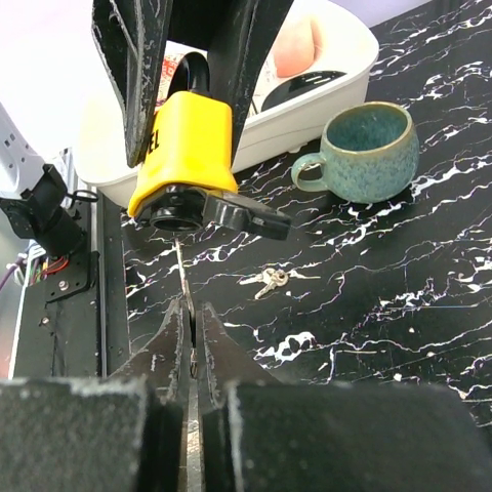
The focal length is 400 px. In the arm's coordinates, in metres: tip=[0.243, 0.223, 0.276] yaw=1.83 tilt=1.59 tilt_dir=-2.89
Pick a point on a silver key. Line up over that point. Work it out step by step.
Silver key: pixel (275, 279)
Spot straight below the gripper: (297, 467)
Gap right in the image ≈ 0.006 m, ignoring height (the point only appears left of the landing spot because of the viewpoint)
Gap up in the image ≈ 0.195 m
Image right, in the arm's axes = (cos(yaw), sin(yaw)) = (cos(1.83), sin(1.83)) = (-0.256, 0.967)
Image up, in the arm's axes = (-sin(yaw), cos(yaw)) = (-0.967, -0.256)
Move = gap right * image right + gap up * image up = 0.006 * (-0.256, 0.967) + 0.195 * (-0.967, -0.256) = (-0.190, -0.044) m
Target = tip + move = (0.243, 0.223) + (-0.190, -0.044) = (0.053, 0.179) m
Distance to move = sqrt((-0.190)^2 + (-0.044)^2) = 0.195 m
Lined up to begin with (within 0.02 m)? 0.195 >= 0.02, so no
